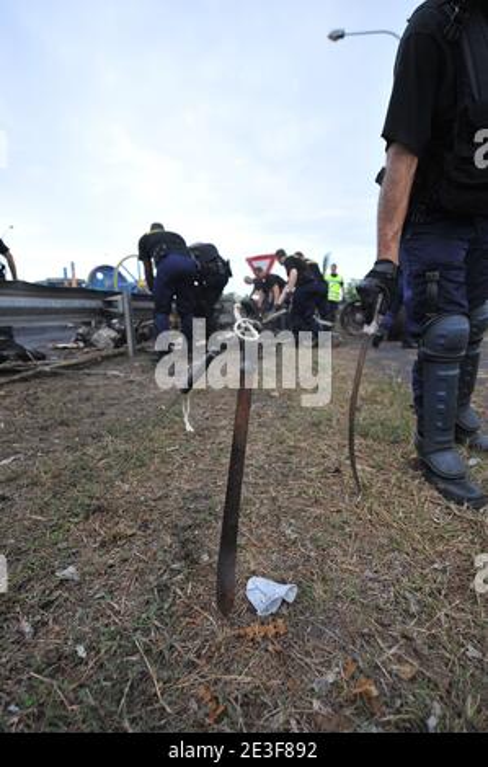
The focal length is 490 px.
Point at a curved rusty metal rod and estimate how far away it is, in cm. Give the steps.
Pixel: (234, 493)
Edge pixels: (224, 614), (244, 343)
Apparent span = √((244 − 224)² + (614 − 343)²) = 272 px
Actual span ≈ 52.7 cm
Depth = focal length × actual span / apparent span = 490 × 52.7 / 272 = 94.9 cm
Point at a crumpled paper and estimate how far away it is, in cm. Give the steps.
Pixel: (270, 596)
Edge pixels: (247, 594), (297, 593)
Apparent span = √((297 − 247)² + (594 − 593)²) = 50 px
Actual span ≈ 10.0 cm
Depth = focal length × actual span / apparent span = 490 × 10.0 / 50 = 98.0 cm
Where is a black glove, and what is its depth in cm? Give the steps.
Pixel: (379, 288)
Edge pixels: (366, 322), (389, 261)
Apparent span = √((389 − 366)² + (322 − 261)²) = 65 px
Actual span ≈ 15.7 cm
Depth = focal length × actual span / apparent span = 490 × 15.7 / 65 = 118.4 cm
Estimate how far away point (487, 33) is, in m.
1.152
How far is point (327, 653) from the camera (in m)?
0.872
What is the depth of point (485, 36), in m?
1.148
